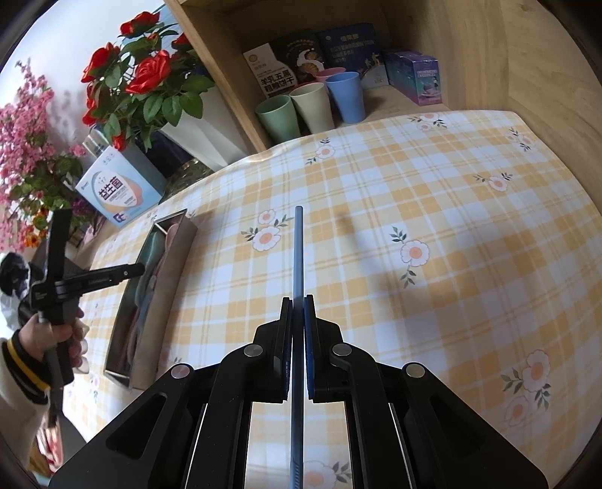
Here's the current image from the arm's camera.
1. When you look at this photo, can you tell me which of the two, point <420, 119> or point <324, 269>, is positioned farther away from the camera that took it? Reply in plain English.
Probably point <420, 119>.
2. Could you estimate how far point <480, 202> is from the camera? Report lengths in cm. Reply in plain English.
Close to 20.3 cm.
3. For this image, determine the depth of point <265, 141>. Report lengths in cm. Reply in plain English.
The camera is 39.1 cm from point <265, 141>.
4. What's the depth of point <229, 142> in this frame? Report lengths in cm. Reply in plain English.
It's about 39.7 cm away.
